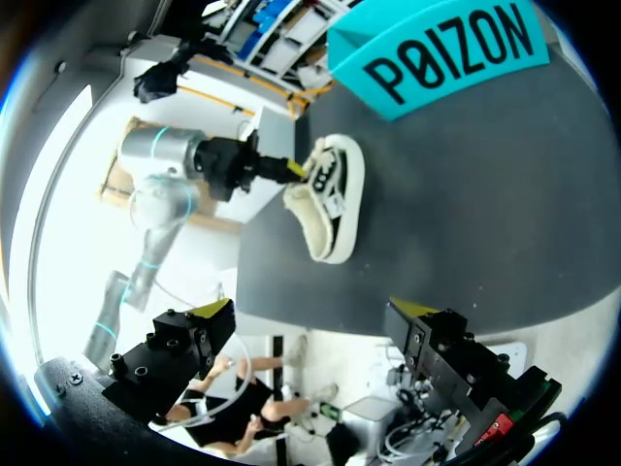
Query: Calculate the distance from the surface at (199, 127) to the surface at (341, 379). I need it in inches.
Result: Close to 96.2 inches.
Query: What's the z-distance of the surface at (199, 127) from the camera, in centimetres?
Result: 163.4 centimetres or so.
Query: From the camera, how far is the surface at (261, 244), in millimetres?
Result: Depth: 664 millimetres.
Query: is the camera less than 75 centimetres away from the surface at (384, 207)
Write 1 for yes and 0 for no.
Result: 1
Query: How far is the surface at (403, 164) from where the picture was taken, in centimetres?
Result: The surface at (403, 164) sits about 29.8 centimetres away.
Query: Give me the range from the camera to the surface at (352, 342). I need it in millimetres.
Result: About 1114 millimetres from the camera.
